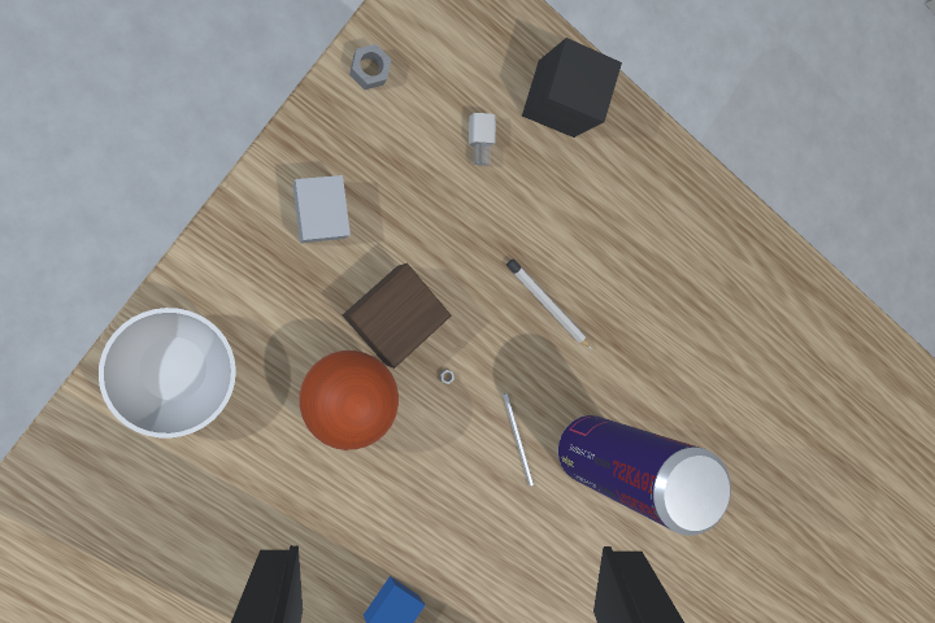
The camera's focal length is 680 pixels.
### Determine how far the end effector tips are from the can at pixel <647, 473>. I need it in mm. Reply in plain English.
That's about 306 millimetres.

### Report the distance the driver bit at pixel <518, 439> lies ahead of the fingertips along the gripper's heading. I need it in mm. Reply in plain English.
329 millimetres along the approach axis.

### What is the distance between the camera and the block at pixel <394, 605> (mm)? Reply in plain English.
Around 482 millimetres.

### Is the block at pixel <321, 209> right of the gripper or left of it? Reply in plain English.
Easy: left.

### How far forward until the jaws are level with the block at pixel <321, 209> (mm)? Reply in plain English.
Around 342 millimetres forward.

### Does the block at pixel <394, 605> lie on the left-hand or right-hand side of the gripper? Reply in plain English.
Left, that's it.

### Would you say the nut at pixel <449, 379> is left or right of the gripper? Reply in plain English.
I'm going with right.

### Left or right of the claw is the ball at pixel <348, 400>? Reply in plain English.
The ball at pixel <348, 400>? left.

